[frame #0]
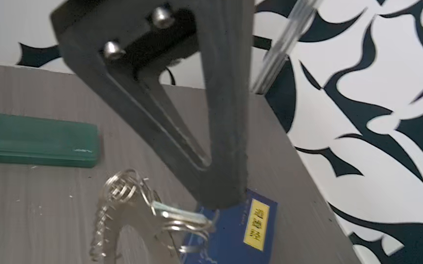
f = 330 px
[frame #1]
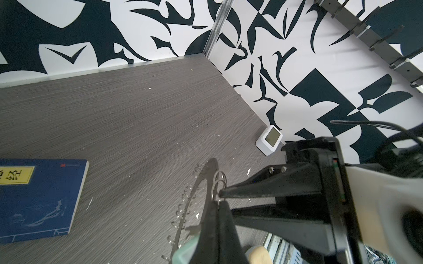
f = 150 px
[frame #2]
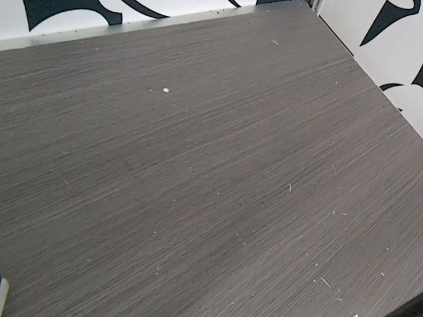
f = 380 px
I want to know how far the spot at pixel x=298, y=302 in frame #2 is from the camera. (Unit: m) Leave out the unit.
0.433
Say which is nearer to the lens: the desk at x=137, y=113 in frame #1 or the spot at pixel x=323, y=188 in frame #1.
spot at pixel x=323, y=188 in frame #1
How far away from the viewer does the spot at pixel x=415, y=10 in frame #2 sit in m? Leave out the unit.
0.675
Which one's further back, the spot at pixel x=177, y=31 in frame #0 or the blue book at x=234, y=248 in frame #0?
blue book at x=234, y=248 in frame #0
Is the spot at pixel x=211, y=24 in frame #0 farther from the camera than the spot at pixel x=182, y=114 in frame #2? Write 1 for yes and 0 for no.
0
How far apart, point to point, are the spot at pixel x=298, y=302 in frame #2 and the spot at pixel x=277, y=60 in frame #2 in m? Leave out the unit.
0.408
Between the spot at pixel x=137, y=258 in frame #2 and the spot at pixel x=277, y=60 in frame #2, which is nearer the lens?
spot at pixel x=137, y=258 in frame #2
